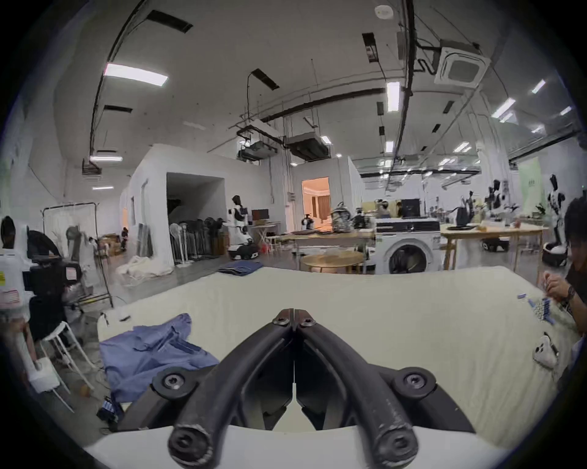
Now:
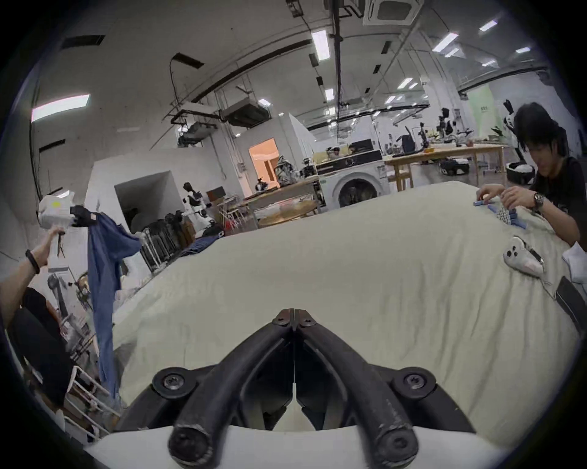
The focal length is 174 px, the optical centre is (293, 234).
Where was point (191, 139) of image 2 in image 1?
[251, 155]
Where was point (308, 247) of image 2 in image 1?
[367, 313]
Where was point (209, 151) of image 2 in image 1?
[264, 172]
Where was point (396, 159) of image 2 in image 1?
[450, 233]
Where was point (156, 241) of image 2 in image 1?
[189, 238]
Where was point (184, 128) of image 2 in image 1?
[247, 143]
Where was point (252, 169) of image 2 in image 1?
[300, 201]
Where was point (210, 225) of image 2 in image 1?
[246, 243]
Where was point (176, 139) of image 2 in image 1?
[237, 150]
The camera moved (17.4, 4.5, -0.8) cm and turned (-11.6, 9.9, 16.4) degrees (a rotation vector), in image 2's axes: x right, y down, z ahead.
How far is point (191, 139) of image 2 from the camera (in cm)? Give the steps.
Match in image 1: (251, 155)
Lens distortion: too large to triangulate
Estimated depth ≈ 483.3 cm
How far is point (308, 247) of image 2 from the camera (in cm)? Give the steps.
Match in image 1: (367, 313)
Lens distortion: too large to triangulate
Estimated depth ≈ 67.4 cm
